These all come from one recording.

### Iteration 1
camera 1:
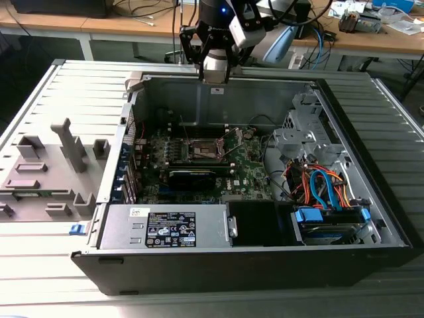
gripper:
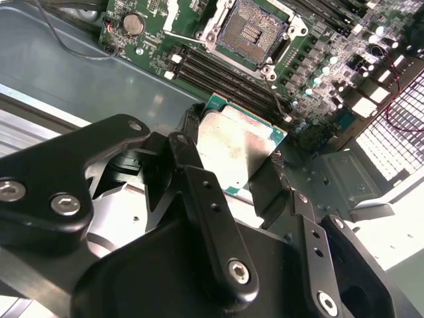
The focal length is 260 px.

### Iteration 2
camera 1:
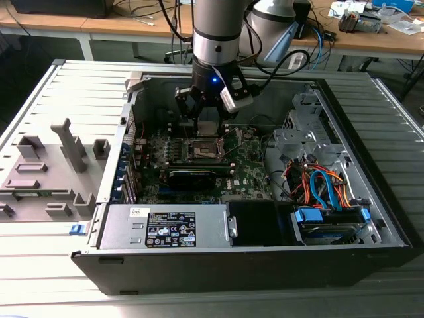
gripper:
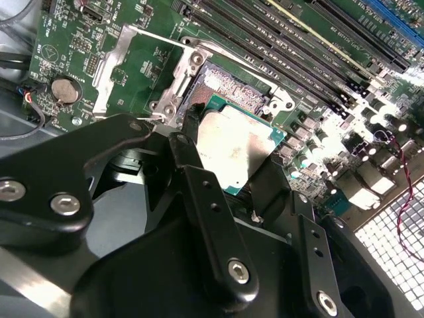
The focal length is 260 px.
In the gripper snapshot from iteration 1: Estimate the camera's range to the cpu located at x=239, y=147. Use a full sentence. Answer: The cpu located at x=239, y=147 appears at a camera distance of 14.3 cm.
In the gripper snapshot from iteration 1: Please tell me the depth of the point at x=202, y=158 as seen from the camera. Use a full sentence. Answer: The estimated depth of the point at x=202, y=158 from the camera is 14.7 cm.
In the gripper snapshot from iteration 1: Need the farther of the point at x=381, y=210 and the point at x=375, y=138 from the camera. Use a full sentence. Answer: Depth comparison of the point at x=381, y=210 and the point at x=375, y=138: the farther is the point at x=375, y=138.
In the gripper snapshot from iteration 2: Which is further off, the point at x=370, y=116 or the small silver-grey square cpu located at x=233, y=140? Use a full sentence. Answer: Of the point at x=370, y=116 and the small silver-grey square cpu located at x=233, y=140, the one farther from the camera is the point at x=370, y=116.
